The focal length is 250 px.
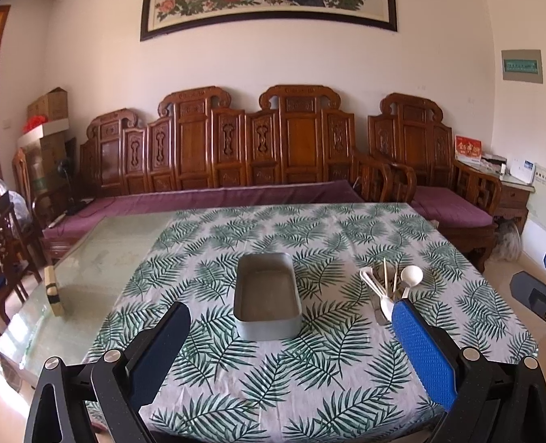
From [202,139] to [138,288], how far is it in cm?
121.4

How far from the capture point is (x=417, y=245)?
0.663 meters

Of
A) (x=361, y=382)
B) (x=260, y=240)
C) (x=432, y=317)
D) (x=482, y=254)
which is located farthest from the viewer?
(x=482, y=254)

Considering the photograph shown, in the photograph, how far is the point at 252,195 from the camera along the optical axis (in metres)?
1.406

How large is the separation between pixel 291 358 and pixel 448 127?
1895 millimetres

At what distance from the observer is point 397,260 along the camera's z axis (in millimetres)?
608

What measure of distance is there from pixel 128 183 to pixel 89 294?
131.5 cm

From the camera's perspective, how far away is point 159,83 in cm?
143.1

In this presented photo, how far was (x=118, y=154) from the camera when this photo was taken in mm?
1562

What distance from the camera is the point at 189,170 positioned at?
1577 mm

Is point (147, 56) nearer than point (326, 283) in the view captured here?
No

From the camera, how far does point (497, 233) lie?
121.7 centimetres

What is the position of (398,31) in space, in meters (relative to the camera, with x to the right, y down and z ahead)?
(0.852, -1.374, 1.218)

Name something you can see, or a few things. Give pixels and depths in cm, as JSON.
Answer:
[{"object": "table", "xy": [89, 273], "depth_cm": 60.0}, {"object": "tin", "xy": [267, 301], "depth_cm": 50.5}]

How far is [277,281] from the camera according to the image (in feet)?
1.839

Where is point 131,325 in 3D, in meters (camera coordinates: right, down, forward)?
(-0.306, 0.216, 0.435)

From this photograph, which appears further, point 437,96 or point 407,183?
point 437,96

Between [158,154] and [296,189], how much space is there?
38.56 inches
